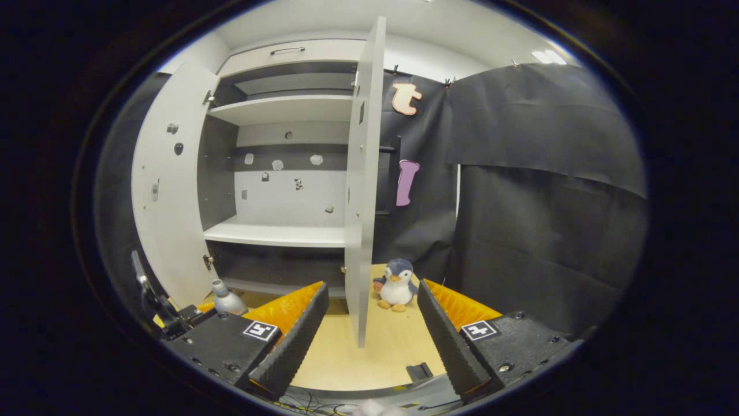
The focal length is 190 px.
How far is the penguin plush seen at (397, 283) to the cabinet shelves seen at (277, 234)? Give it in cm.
45.0 cm.
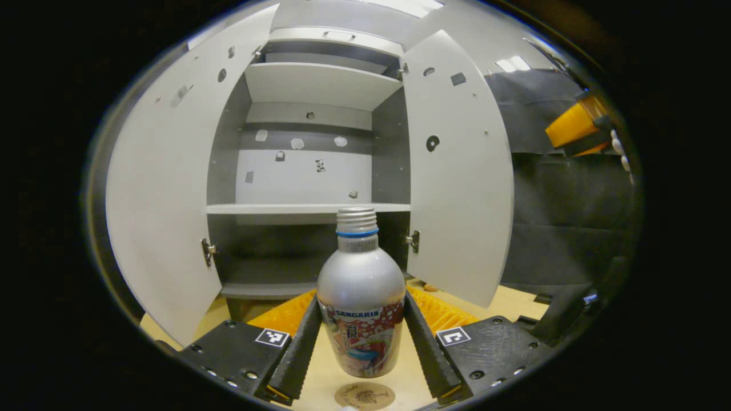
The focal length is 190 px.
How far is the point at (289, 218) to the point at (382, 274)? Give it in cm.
50.7 cm.
